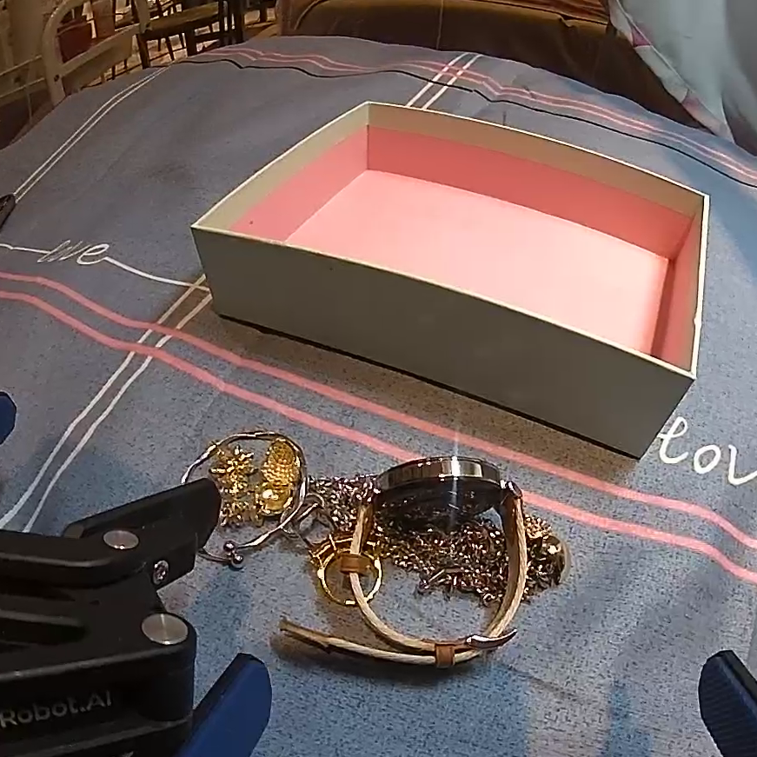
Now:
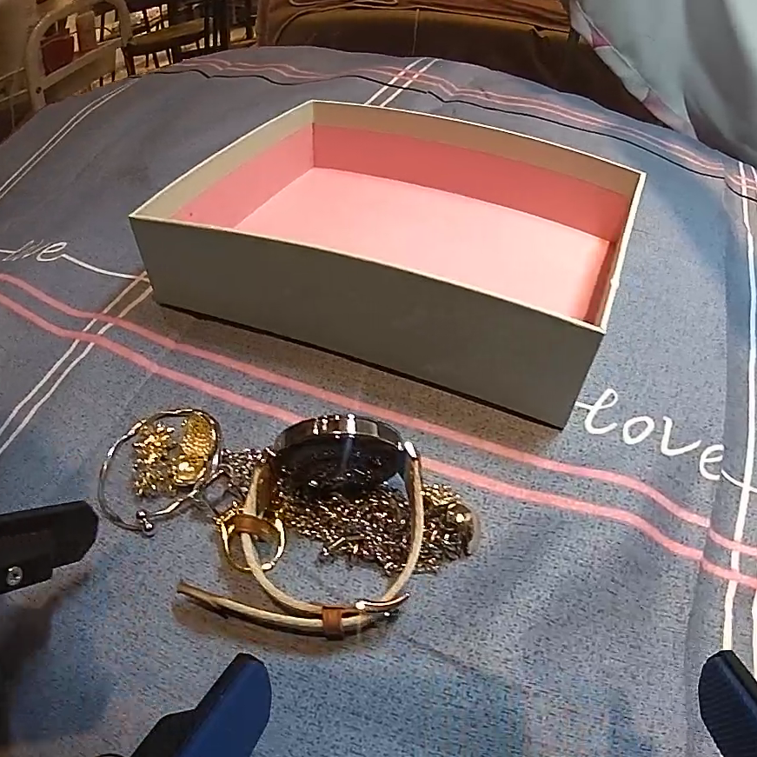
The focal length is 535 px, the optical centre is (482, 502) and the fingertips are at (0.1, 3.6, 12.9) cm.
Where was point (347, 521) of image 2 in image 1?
[443, 553]
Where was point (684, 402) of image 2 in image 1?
[745, 429]
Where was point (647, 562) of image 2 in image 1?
[716, 588]
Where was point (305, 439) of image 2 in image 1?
[410, 481]
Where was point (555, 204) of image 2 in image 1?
[616, 220]
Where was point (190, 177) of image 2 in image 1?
[250, 185]
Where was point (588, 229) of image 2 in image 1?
[649, 246]
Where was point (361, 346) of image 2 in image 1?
[440, 370]
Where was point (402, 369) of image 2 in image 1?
[483, 395]
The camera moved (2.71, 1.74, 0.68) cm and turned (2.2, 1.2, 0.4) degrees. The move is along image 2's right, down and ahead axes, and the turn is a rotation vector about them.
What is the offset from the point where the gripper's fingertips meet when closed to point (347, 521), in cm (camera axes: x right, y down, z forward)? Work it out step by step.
Match in image 1: (443, 553)
Lens distortion: small
Corrected for the turn = (443, 553) rotated by (-2.2, -1.2, -0.4) degrees = (432, 574)
Disparity in x = 432 − 347 = 85 px
Pixels from centre = 432 − 482 = -50 px
Depth = (focal length × move right − pixels from centre × move ahead) ÷ disparity = (535 × 2.71 − (-50) × 0.68) ÷ 85 = (1449.85 − (-34)) ÷ 85 = 1483.85 ÷ 85 = 17.5 cm
Right of the camera = (x − centre x) × depth ÷ focal length = (347 − 482) × 17.5 ÷ 535 = -4.4 cm
Down from the camera = (y − centre y) × depth ÷ focal length = (521 − 502) × 17.5 ÷ 535 = 0.6 cm
From the fingertips = (right, down, depth) − fingertips = (-4.4, 0.6, 17.5) − (0.1, 3.6, 12.9) = (-4.5, -3.0, 4.6) cm
Would the fingertips close on that exact spot? no
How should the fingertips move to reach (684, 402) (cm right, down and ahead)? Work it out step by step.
Match in image 1: (745, 429)
Lens distortion: large, but it mostly cancels out here
Corrected for the turn = (745, 429) rotated by (-2.2, -1.2, -0.4) degrees = (730, 449)
Disparity in y = 449 − 402 = 47 px
Pixels from centre = 449 − 502 = -53 px
Depth = (focal length × move down − pixels from centre × move ahead) ÷ disparity = (535 × 1.74 − (-53) × 0.68) ÷ 47 = (930.9 − (-36.04)) ÷ 47 = 966.94 ÷ 47 = 20.6 cm
Right of the camera ≈ 8.3 cm
Down from the camera ≈ -4.1 cm
From the fingertips = (right, down, depth) − fingertips = (8.3, -4.1, 20.6) − (0.1, 3.6, 12.9) = (8.2, -7.7, 7.7) cm
Would the fingertips close on that exact spot? no
